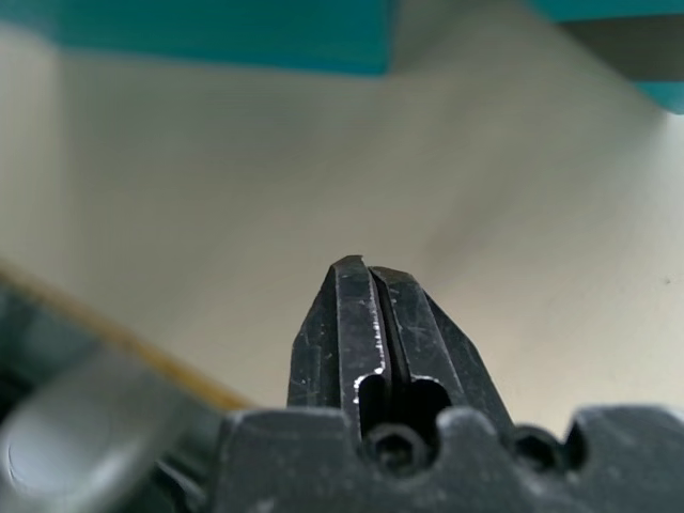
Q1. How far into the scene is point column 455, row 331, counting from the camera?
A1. approximately 2.8 inches

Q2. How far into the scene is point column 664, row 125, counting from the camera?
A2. approximately 5.0 inches

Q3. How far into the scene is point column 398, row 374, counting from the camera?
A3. approximately 2.5 inches

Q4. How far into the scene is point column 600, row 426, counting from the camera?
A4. approximately 2.0 inches

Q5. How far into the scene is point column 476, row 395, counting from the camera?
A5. approximately 2.4 inches

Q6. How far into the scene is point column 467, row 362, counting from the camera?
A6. approximately 2.6 inches

